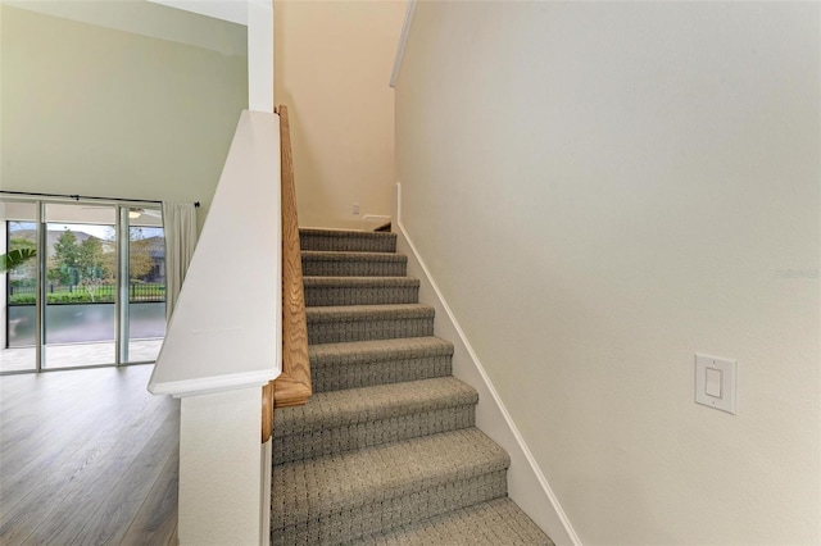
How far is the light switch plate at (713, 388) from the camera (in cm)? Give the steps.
Edge pixels: (715, 356), (715, 409)
True size ≈ 11.4 cm
Size in pixels = 409 − 356 = 53 px
Focal length ≈ 360 px
Depth = focal length × true size / size in pixels = 360 × 11.4 / 53 = 77.4 cm
